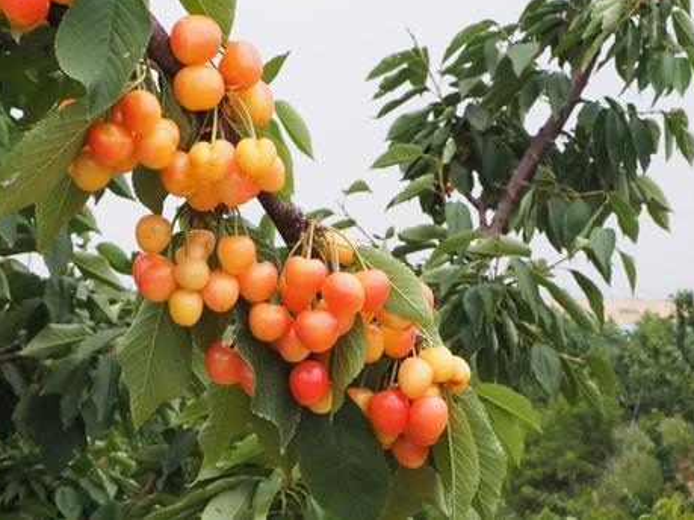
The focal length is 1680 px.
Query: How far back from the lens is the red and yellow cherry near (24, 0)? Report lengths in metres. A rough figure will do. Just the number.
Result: 0.70
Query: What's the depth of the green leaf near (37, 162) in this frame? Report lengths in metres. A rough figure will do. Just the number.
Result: 0.71
